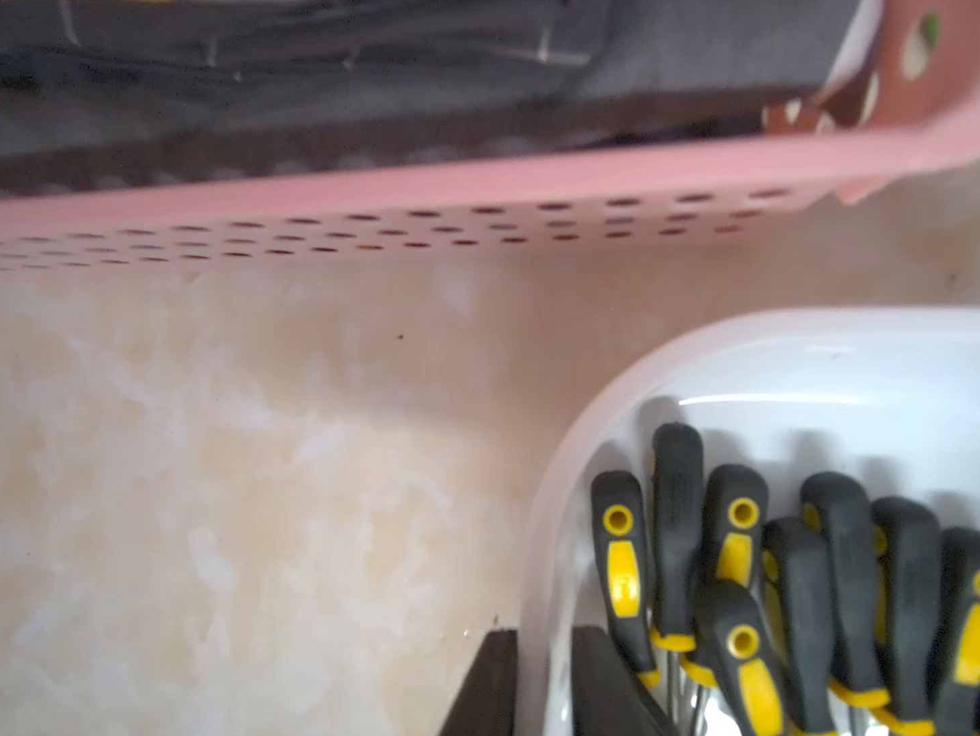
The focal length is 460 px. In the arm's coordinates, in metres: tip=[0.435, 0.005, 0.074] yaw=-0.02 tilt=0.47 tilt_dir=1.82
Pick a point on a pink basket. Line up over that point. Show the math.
Pink basket: pixel (405, 199)
Spot straight below the gripper: (539, 651)
Gap right in the image ≈ -0.020 m
Gap up in the image ≈ 0.081 m
Image right, in the arm's axes = (cos(yaw), sin(yaw)) = (cos(-0.02), sin(-0.02)) = (1.000, -0.020)
Image up, in the arm's axes = (-sin(yaw), cos(yaw)) = (0.020, 1.000)
Move = gap right × image right + gap up × image up = -0.020 × (1.000, -0.020) + 0.081 × (0.020, 1.000) = (-0.018, 0.081) m
Target = tip + move = (0.435, 0.005) + (-0.018, 0.081) = (0.417, 0.086) m
Distance to move = √((-0.018)² + 0.081²) = 0.083 m
Already lined up (within 0.02 m)? 0.083 ≥ 0.02, so no
